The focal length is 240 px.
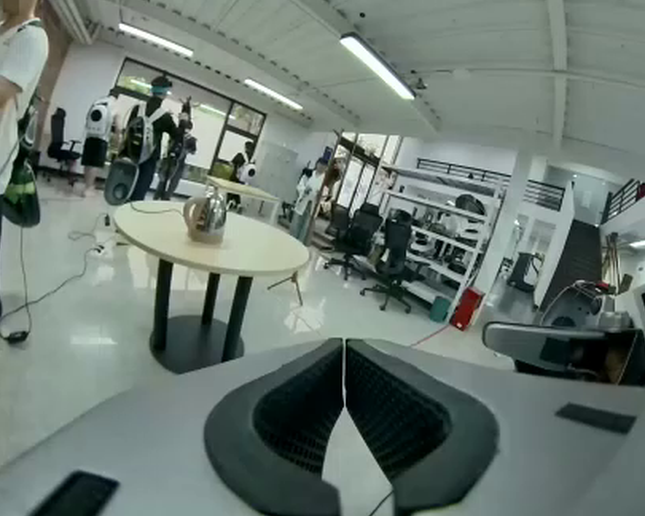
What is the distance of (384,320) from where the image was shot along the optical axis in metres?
2.556

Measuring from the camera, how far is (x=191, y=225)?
93.3cm

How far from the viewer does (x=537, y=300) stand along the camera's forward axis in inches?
154.10

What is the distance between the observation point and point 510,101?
6.691ft

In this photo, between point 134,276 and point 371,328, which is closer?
point 134,276

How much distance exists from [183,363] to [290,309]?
43.40 inches

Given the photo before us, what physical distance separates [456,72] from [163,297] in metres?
2.922

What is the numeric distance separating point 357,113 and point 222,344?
4963 millimetres

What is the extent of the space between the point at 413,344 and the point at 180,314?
6.652 ft

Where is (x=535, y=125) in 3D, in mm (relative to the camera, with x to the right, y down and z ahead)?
(2875, -1716, 2219)

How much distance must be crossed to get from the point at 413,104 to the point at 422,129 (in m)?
1.004

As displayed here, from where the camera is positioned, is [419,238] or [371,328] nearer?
[371,328]

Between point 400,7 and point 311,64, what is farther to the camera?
point 311,64

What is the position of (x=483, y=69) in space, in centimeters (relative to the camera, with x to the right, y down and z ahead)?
(169.1, -196.0, 174.4)

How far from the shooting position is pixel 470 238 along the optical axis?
297.3 cm

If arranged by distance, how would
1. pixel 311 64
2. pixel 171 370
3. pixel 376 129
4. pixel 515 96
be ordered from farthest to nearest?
pixel 376 129 → pixel 311 64 → pixel 515 96 → pixel 171 370

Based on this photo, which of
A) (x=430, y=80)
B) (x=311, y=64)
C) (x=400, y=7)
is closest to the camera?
(x=400, y=7)

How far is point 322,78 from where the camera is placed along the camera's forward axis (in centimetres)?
338.1

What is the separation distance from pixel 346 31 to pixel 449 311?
351.6 centimetres

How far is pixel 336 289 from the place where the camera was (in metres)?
3.023

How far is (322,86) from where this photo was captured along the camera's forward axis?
3.703m

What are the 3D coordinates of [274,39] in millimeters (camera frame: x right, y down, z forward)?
(-732, -2982, 2508)

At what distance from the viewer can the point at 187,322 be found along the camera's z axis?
155.6 cm
